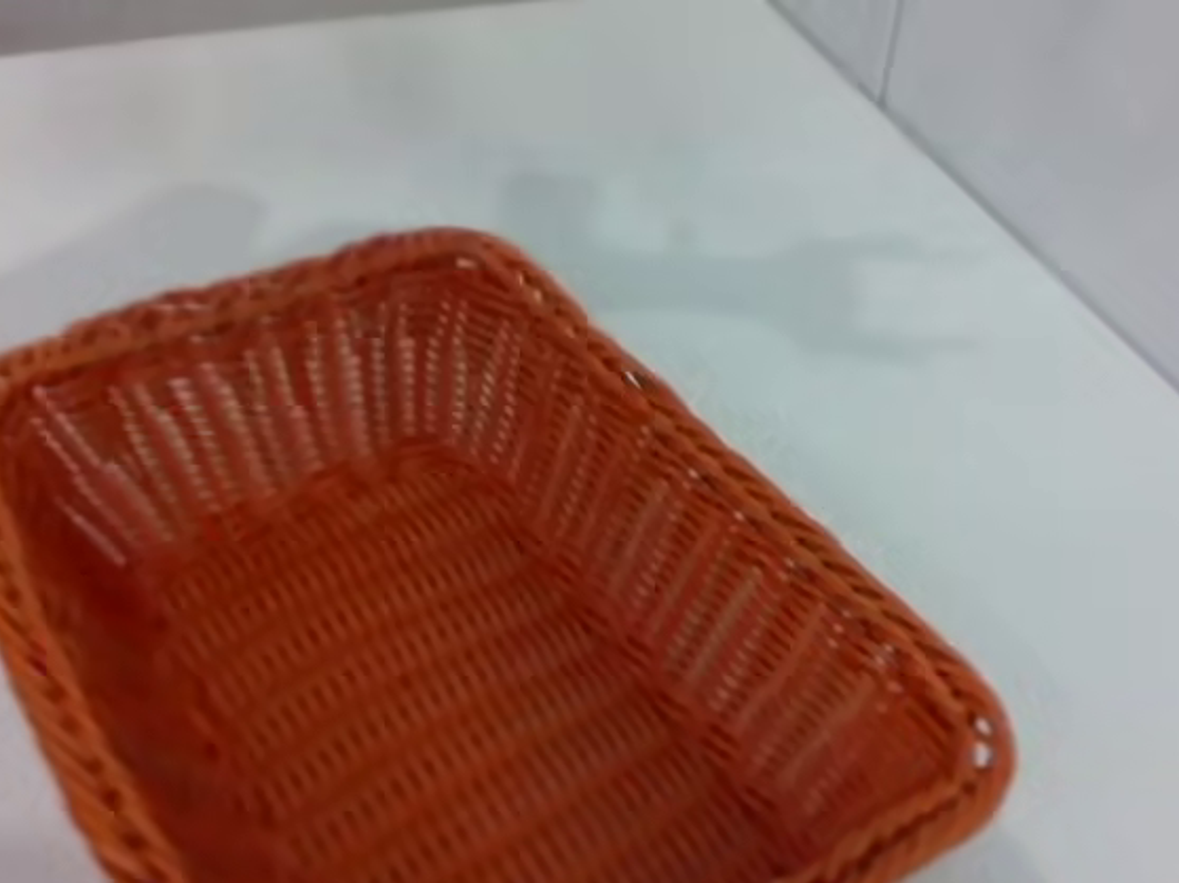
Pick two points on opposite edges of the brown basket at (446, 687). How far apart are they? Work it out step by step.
Real span ~ 20.0 cm
Edges: (69, 807), (774, 489)
Span in the image = sqrt((774 - 69)**2 + (807 - 489)**2) = 773 px
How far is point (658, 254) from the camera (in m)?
0.61
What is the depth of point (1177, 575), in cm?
48.2
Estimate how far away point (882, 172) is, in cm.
67.9
